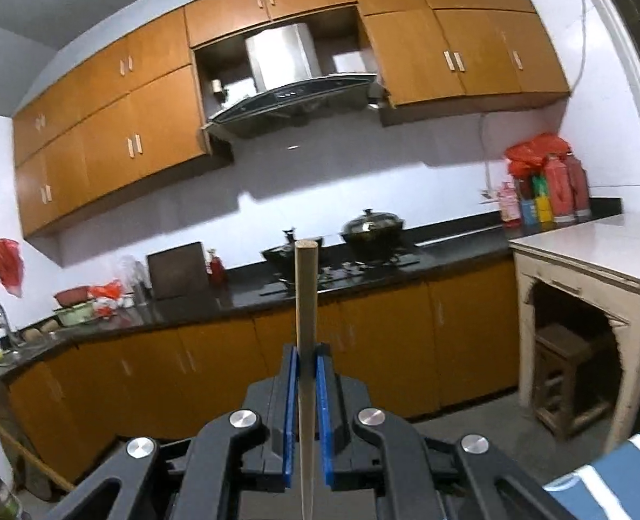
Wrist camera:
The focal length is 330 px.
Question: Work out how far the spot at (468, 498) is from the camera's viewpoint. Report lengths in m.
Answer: 0.05

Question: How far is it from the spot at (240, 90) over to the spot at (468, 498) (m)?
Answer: 2.16

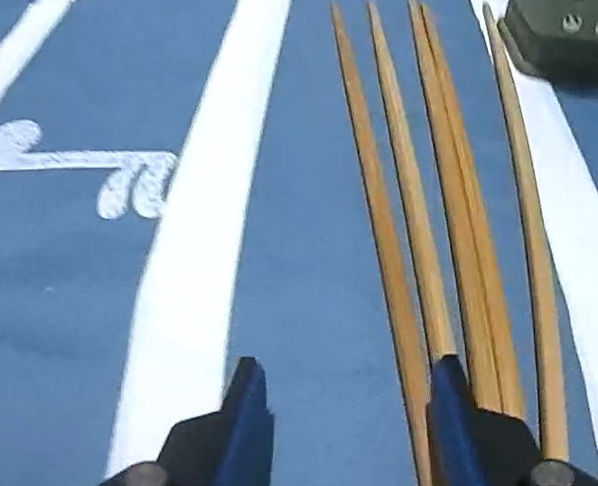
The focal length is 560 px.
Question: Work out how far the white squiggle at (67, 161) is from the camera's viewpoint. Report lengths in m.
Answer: 0.21

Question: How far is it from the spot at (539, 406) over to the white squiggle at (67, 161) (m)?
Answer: 0.19

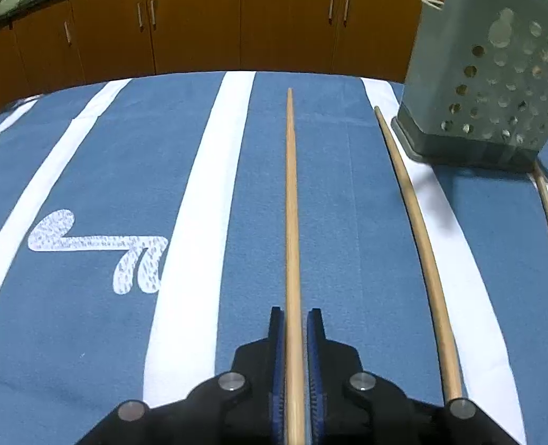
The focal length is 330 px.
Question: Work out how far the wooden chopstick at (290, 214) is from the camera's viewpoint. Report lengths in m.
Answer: 0.17

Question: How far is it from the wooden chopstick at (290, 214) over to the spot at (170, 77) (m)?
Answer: 0.22

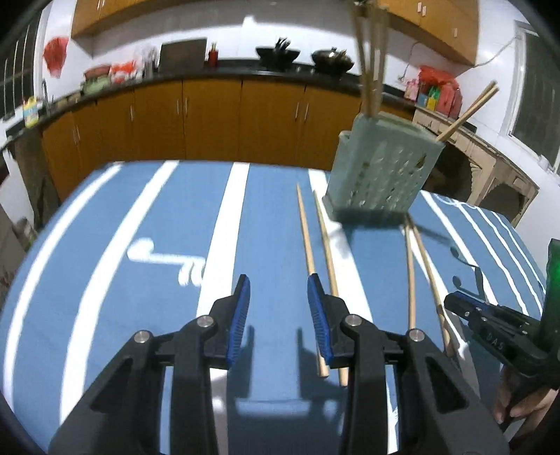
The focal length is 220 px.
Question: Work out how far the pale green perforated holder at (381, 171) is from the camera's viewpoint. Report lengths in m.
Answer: 0.23

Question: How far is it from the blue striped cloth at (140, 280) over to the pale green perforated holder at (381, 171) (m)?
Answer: 0.30

